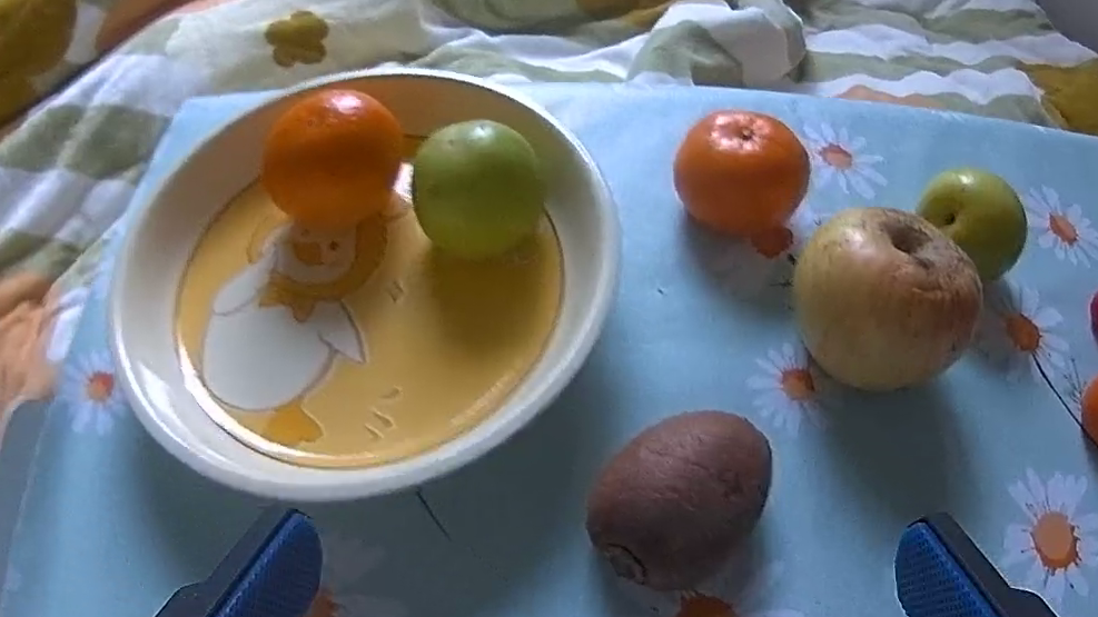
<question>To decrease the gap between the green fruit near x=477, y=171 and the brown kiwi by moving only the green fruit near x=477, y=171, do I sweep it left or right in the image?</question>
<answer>right</answer>
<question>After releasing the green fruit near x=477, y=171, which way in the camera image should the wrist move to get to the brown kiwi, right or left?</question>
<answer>right</answer>
